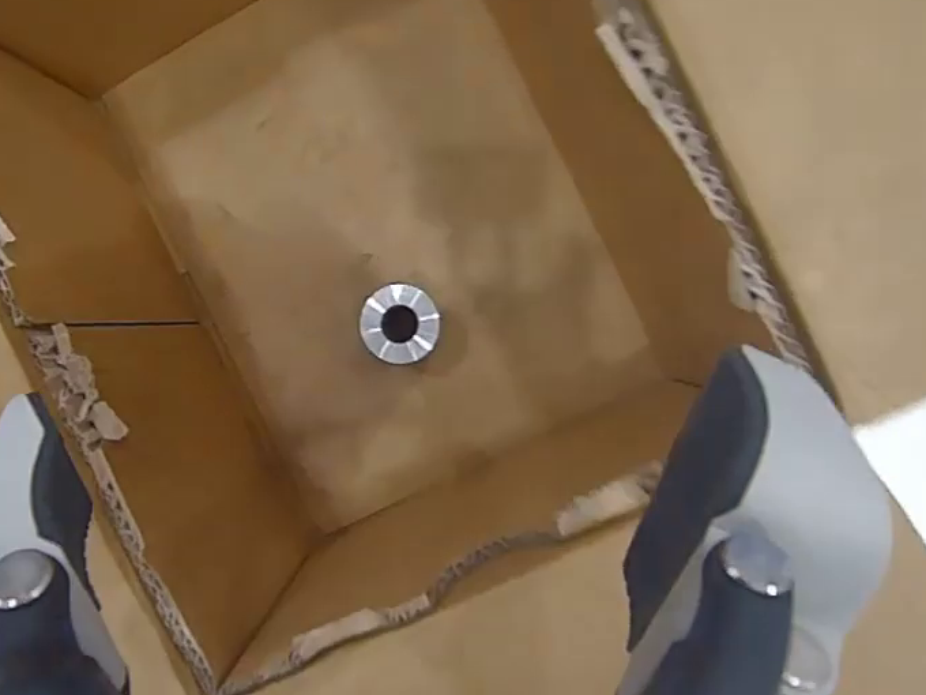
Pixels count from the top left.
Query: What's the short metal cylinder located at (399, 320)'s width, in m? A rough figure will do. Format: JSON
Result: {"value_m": 0.04}
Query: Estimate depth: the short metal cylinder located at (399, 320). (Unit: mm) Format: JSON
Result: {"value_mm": 324}
